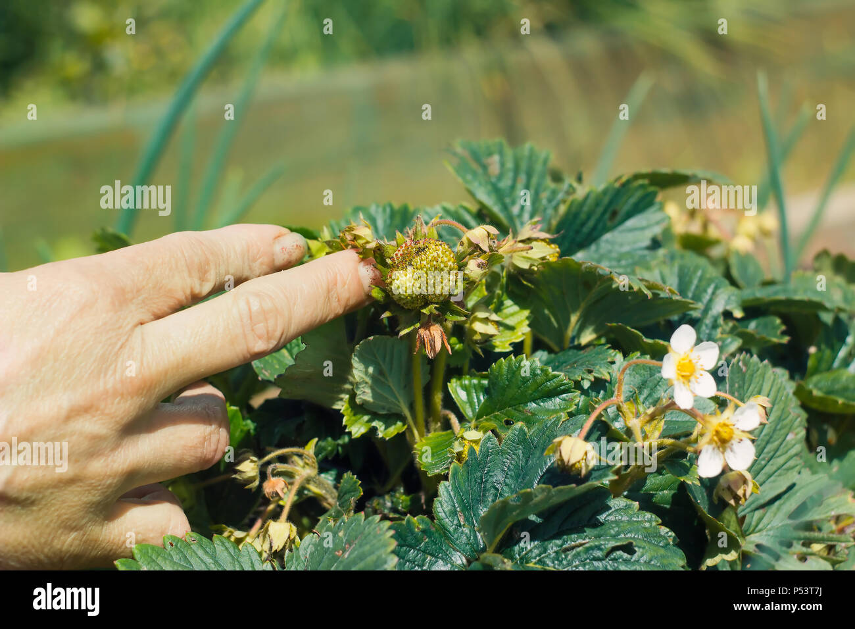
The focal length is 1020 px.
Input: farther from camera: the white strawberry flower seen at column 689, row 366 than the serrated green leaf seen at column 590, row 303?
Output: no
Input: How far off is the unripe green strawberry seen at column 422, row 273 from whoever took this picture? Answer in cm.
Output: 30.3 centimeters
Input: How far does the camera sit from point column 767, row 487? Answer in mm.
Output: 338 millimeters
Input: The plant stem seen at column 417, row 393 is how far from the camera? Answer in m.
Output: 0.329 meters
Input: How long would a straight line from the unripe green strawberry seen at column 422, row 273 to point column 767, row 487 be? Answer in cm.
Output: 13.9 centimeters
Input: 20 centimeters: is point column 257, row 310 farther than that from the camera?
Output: yes
